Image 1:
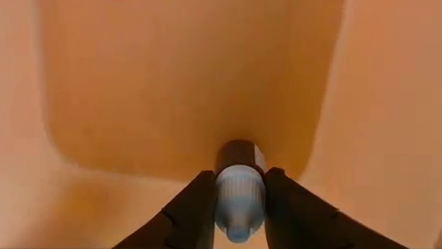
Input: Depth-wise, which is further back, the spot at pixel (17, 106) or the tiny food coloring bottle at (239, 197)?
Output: The spot at pixel (17, 106)
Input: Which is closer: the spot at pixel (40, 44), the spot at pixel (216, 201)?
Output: The spot at pixel (216, 201)
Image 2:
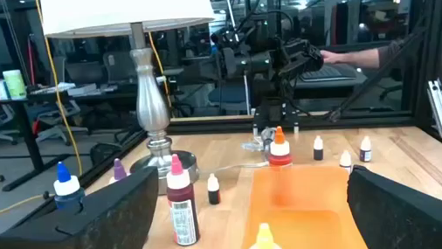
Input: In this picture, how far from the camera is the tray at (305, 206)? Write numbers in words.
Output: Four hundred six millimetres
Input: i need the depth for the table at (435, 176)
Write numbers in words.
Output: Four hundred fifty-nine millimetres
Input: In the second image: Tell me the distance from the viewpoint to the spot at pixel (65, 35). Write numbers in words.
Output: Three hundred ninety-six millimetres
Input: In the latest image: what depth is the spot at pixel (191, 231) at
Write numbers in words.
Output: Three hundred fifty-five millimetres
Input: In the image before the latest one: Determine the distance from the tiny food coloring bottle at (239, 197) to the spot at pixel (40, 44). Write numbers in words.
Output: Ninety-one millimetres
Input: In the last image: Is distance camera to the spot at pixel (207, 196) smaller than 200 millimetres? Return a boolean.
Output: False
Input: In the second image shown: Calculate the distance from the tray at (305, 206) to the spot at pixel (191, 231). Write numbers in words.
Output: One hundred sixty-eight millimetres
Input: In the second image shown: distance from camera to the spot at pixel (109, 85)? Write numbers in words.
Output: Two thousand three hundred seventy-seven millimetres
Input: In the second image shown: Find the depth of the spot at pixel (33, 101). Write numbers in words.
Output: One thousand nine hundred sixty-six millimetres
